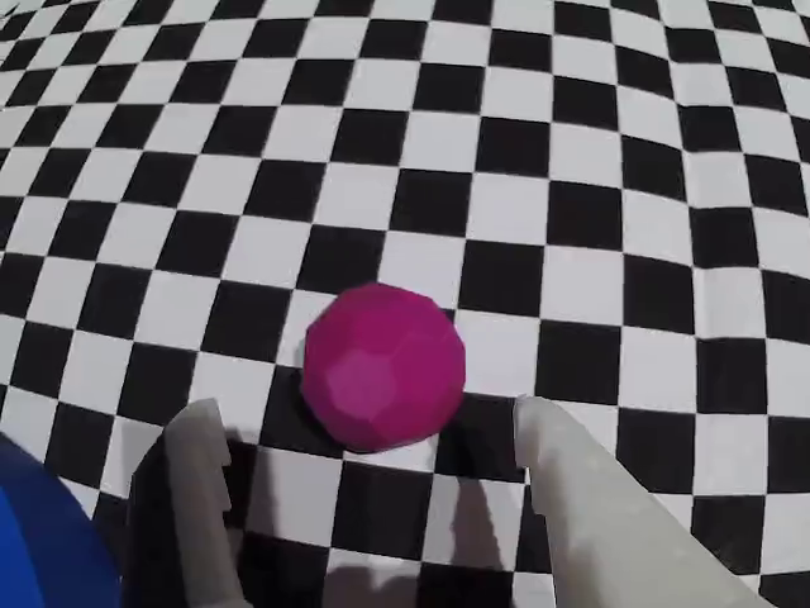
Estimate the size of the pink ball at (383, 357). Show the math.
Actual span ~ 3.2 cm
Edge pixels: (383, 285), (383, 449)
Span in the image = 449 - 285 = 164 px
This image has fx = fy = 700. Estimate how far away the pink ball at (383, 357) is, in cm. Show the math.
Distance = focal length * actual span / span in the image = 700 * 3.2 / 164 = 13.7 cm
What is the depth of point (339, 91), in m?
0.198
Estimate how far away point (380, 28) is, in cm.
21.0
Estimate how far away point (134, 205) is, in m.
0.179
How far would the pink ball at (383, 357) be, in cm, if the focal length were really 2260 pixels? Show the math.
Distance = focal length * actual span / span in the image = 2260 * 3.2 / 164 = 44.1 cm
